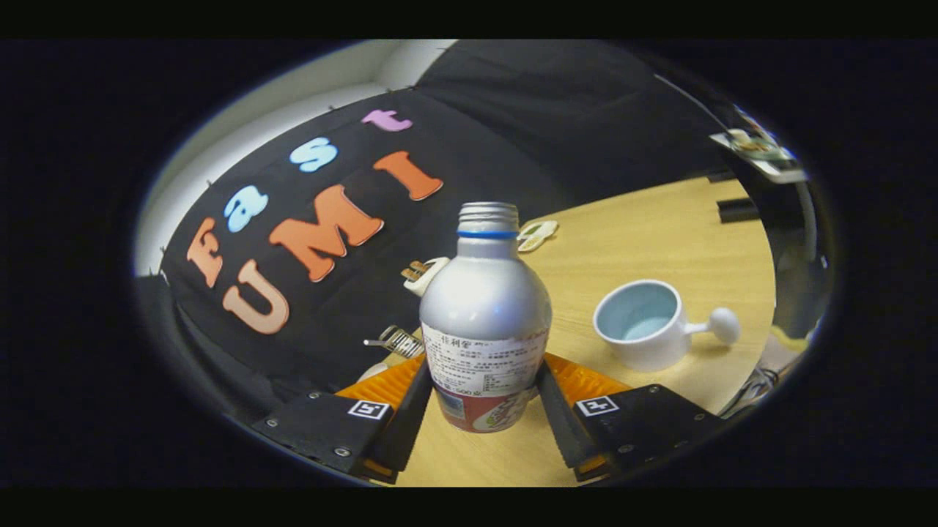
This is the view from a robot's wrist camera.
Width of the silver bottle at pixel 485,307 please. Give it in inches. about 2.3 inches
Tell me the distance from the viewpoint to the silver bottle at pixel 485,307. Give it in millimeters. about 89 millimeters
